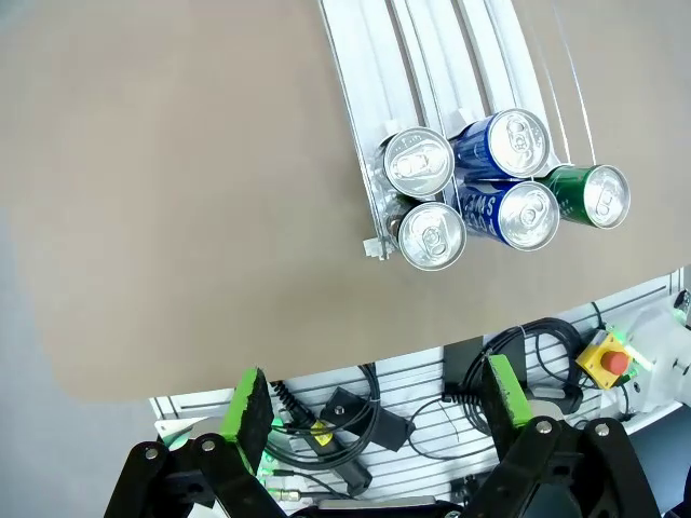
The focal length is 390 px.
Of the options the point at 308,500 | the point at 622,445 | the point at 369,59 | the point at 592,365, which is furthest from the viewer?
the point at 308,500

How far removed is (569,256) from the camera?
16.44 inches

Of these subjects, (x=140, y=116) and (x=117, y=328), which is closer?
(x=140, y=116)

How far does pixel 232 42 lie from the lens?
1.205ft

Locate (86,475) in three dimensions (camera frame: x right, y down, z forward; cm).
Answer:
(-123.7, 101.4, 138.0)

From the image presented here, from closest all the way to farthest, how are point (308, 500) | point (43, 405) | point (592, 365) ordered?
point (592, 365) → point (308, 500) → point (43, 405)

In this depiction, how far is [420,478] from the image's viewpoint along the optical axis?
2.114 ft

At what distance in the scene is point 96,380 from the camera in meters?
0.451

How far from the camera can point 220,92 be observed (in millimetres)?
380

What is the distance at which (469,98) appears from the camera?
1.226 ft

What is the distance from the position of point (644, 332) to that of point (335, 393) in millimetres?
564

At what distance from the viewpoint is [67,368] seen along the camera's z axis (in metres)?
0.448

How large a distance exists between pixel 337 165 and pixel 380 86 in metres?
0.094

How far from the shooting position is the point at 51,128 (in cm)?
38.2

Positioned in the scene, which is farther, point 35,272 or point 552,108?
point 35,272

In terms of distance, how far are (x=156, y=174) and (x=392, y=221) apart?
0.266 meters

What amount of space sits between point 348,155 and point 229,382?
0.983 ft

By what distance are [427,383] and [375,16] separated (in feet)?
1.740

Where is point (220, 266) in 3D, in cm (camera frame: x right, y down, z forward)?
(-13.8, 0.2, 41.9)

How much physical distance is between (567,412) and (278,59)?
0.684 metres

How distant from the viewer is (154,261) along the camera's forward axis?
418 mm

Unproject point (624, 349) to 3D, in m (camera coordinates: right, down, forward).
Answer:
(0.460, 0.140, 0.517)

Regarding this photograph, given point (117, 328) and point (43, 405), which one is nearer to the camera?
point (117, 328)
